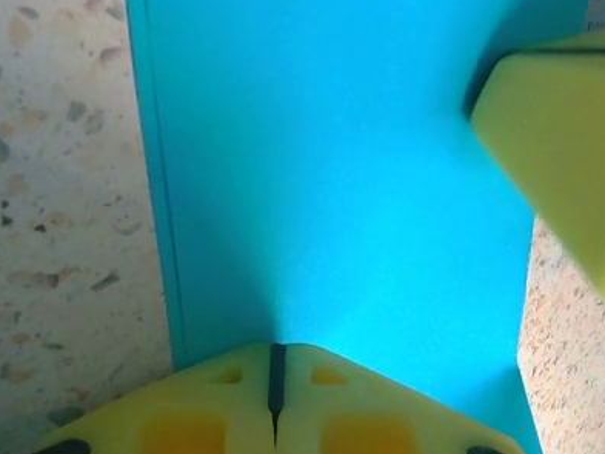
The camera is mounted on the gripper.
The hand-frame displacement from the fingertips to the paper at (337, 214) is 0.4in right, 0.9in up and 0.4in forward.
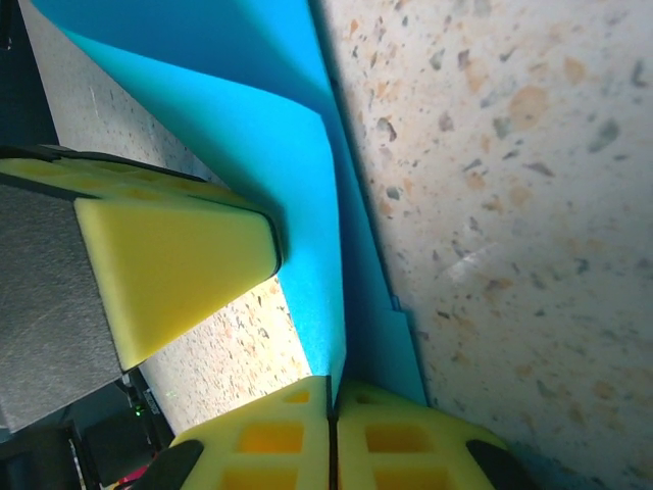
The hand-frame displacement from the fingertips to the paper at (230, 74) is 0.9in left, 2.7in up and 1.0in forward.
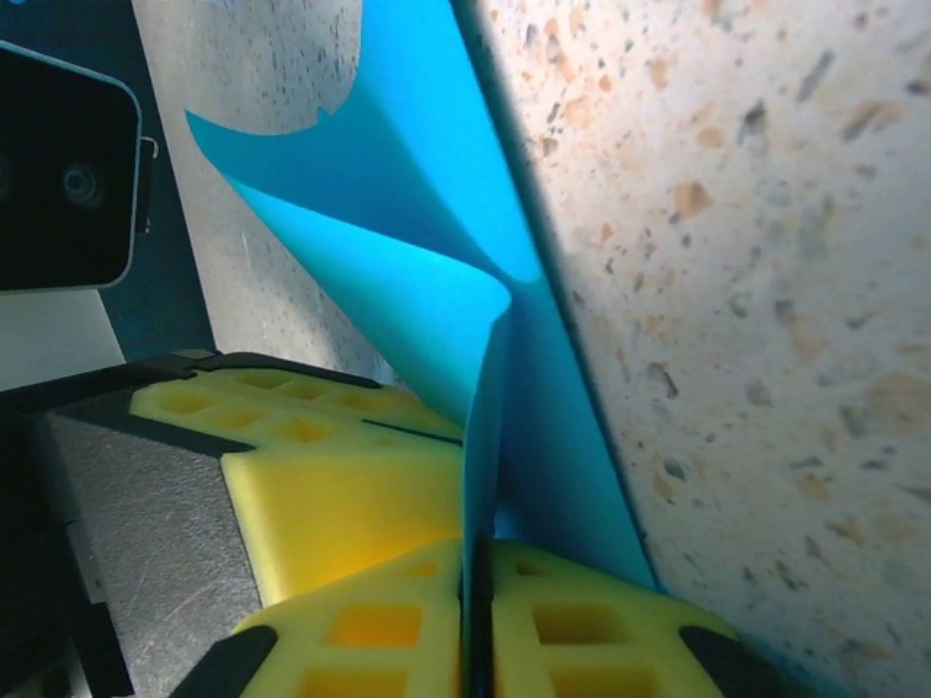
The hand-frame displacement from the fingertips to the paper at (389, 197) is 0.6in left, 2.1in up and 1.1in forward.
